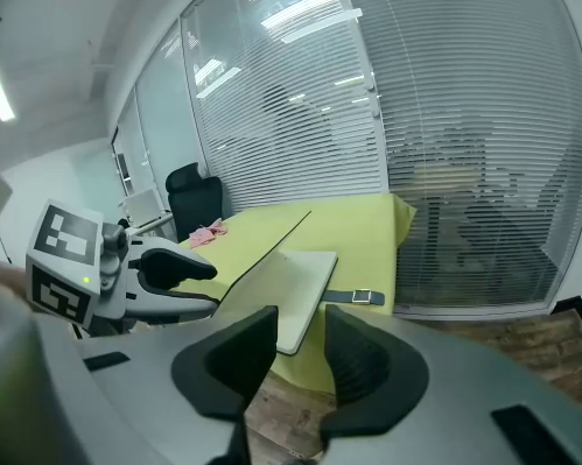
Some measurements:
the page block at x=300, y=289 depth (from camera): 10.4 inches
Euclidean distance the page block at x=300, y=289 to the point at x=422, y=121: 28.2 inches
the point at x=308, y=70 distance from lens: 22.4 inches
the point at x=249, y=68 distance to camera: 26.5 inches
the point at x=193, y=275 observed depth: 8.7 inches
